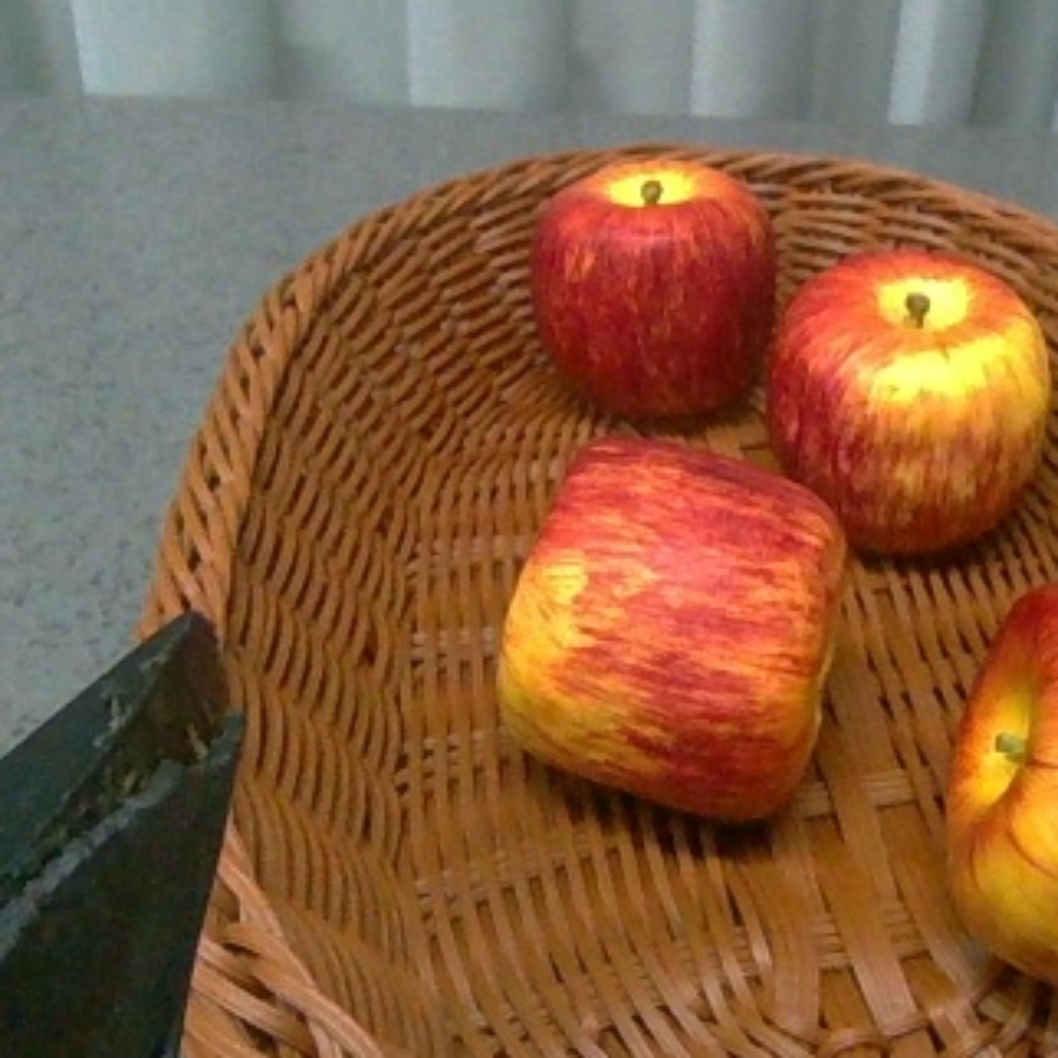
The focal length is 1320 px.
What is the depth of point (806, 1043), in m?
0.220
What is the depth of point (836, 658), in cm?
30.1
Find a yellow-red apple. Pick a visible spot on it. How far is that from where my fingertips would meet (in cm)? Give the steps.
Where the fingertips would meet: at (744, 627), depth ~ 10.2 cm
Yellow-red apple: at (911, 382), depth ~ 29.8 cm
Forward = object depth - fingertip depth = 29.8 - 10.2 = 19.6 cm
Right of the fingertips ~ 5.5 cm
Down from the fingertips ~ -1.4 cm
Distance = sqrt(forward**2 + right**2 + down**2) = sqrt(19.6**2 + 5.5**2 + (-1.4)**2) = 20.4 cm
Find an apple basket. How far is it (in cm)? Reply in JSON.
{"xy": [451, 931], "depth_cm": 23.6}
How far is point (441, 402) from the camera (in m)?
0.377
